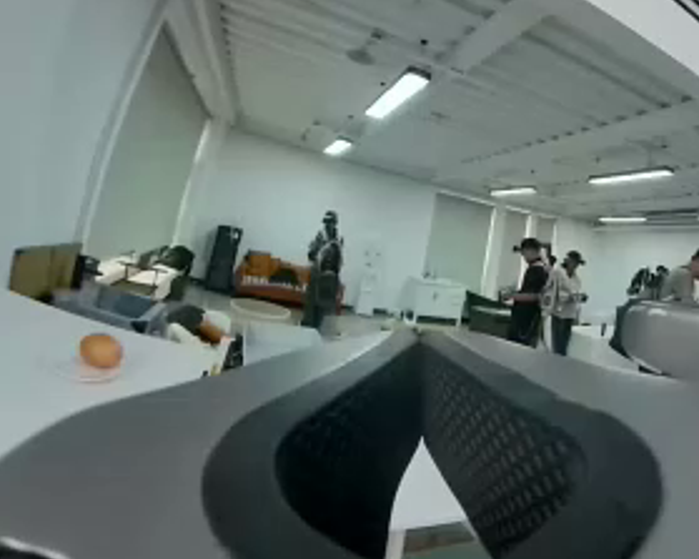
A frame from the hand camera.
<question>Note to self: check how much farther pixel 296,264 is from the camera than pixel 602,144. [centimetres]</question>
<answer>310 centimeters.</answer>
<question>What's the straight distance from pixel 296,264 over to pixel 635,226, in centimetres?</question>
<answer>558 centimeters.</answer>
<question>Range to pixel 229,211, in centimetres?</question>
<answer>616 centimeters.</answer>
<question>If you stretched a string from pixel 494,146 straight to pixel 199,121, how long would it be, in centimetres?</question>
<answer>402 centimeters.</answer>
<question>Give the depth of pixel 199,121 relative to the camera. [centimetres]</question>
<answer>478 centimeters.</answer>
